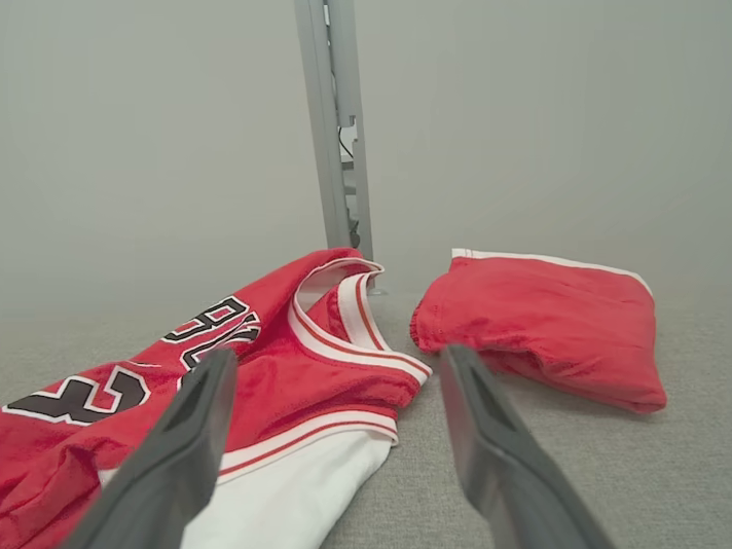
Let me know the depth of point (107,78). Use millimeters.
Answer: 694
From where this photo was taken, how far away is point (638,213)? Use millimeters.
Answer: 741
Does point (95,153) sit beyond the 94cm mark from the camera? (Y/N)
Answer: N
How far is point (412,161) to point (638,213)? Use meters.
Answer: 0.326
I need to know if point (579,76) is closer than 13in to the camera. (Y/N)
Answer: N
